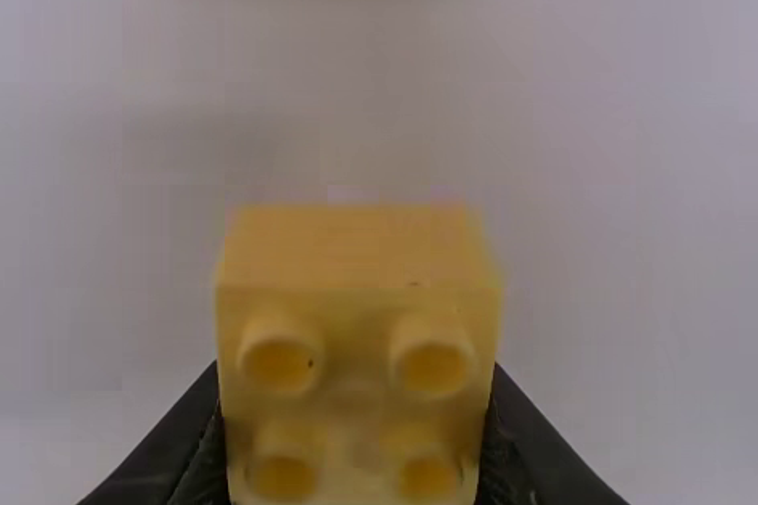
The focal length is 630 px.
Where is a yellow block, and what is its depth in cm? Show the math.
Location: (357, 256)
Endpoints: (217, 359), (495, 359)
Size in pixels = 495 - 217 = 278 px
Actual size ~ 3.4 cm
Distance from the camera = focal length * actual size / size in pixels = 630 * 3.4 / 278 = 7.7 cm
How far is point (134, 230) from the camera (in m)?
0.119
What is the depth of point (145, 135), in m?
0.113
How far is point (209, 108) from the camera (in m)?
0.111
